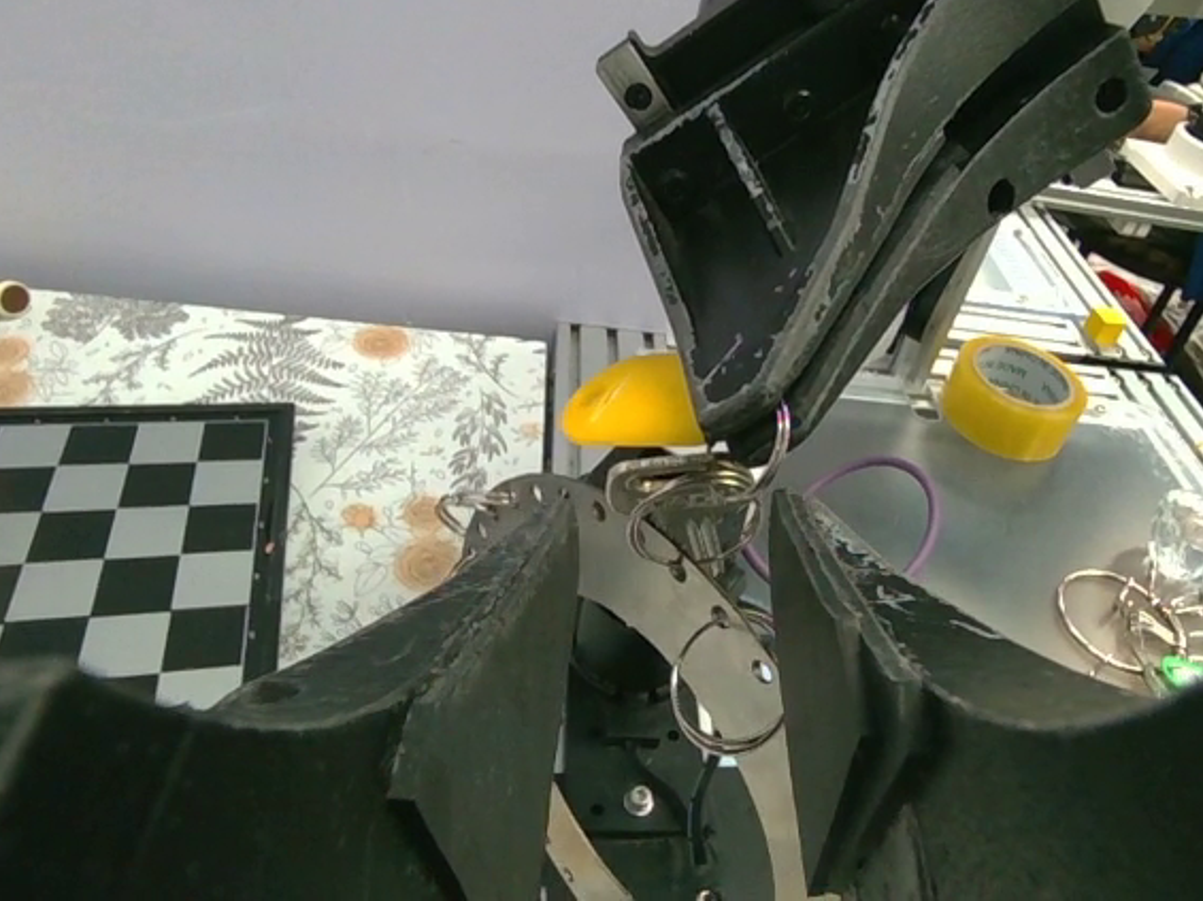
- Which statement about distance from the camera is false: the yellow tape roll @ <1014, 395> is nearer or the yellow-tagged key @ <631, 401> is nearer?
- the yellow tape roll is nearer
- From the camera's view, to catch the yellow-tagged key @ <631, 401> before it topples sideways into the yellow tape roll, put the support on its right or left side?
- right
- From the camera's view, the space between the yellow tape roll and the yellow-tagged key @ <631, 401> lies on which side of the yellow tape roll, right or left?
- left
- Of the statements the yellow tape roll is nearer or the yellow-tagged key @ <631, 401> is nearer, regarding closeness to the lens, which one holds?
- the yellow-tagged key is nearer
